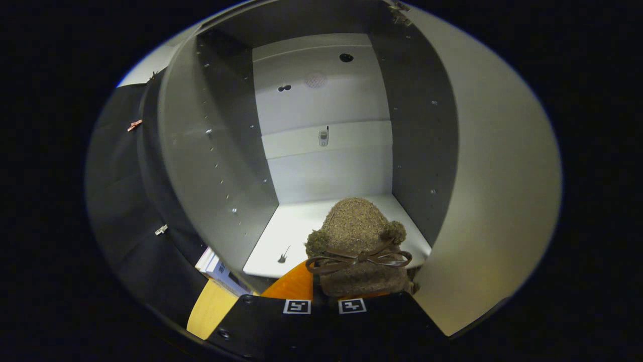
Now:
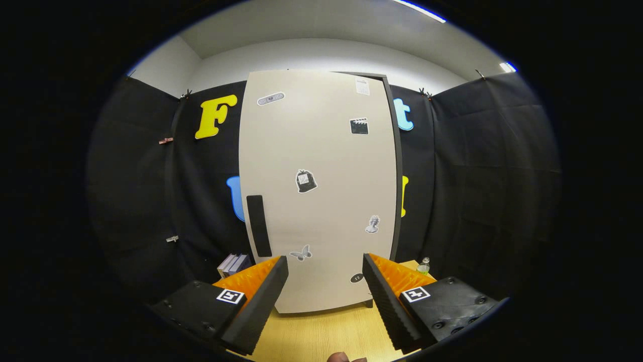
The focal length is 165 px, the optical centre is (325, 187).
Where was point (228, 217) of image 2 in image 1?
hidden
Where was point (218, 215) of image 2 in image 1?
hidden
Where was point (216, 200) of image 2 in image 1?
hidden
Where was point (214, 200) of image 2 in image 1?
hidden
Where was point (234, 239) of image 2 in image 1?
hidden
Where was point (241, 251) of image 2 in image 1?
hidden
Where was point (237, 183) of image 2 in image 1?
hidden
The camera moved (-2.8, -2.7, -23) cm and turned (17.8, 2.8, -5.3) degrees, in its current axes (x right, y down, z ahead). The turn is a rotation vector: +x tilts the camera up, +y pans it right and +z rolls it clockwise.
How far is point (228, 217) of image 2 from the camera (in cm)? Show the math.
Match in image 1: hidden, so can't triangulate
Estimated depth ≈ 75.0 cm
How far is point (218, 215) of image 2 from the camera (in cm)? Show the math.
Match in image 1: hidden, so can't triangulate
Estimated depth ≈ 73.6 cm
